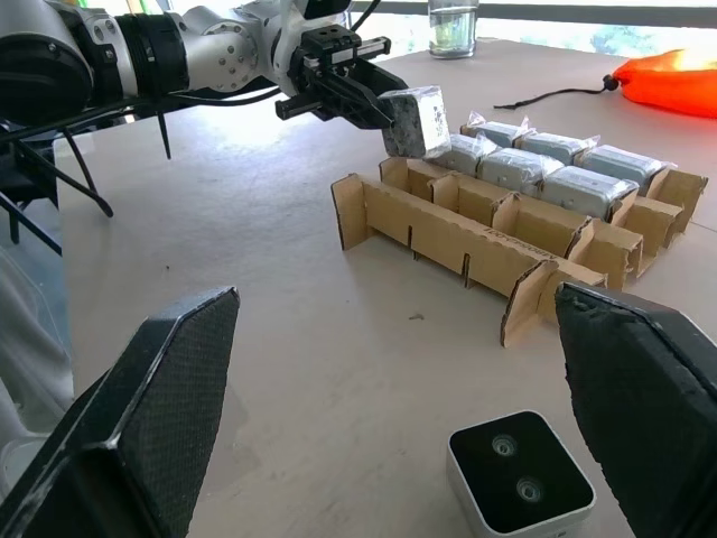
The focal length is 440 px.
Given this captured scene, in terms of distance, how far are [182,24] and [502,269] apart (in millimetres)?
288

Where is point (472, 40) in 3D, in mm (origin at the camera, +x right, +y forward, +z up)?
(205, 752, 385)

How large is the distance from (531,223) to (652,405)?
22.0 cm

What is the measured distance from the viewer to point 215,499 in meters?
0.179

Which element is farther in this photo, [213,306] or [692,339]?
[213,306]

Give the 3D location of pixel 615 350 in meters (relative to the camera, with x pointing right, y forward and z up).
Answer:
(0.045, 0.075, -0.014)

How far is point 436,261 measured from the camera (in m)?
0.287

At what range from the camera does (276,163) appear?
0.460m

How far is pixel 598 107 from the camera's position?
0.493 metres

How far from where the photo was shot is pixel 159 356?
0.216ft

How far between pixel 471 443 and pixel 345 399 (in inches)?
2.66

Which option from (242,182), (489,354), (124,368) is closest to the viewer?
(124,368)

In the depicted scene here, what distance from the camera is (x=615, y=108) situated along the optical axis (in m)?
0.486

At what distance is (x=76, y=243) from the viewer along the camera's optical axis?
13.96 inches

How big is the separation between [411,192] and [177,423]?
29.2 centimetres

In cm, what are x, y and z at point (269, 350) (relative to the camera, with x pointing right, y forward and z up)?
(-4.6, 24.7, -4.6)

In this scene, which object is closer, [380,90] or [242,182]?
[380,90]

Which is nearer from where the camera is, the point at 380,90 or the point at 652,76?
the point at 380,90

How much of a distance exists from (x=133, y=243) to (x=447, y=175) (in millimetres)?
245

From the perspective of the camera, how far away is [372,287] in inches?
11.26

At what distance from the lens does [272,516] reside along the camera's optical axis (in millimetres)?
173

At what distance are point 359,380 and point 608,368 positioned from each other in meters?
0.159

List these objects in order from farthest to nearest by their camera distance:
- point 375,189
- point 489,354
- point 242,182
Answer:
point 242,182 > point 375,189 > point 489,354
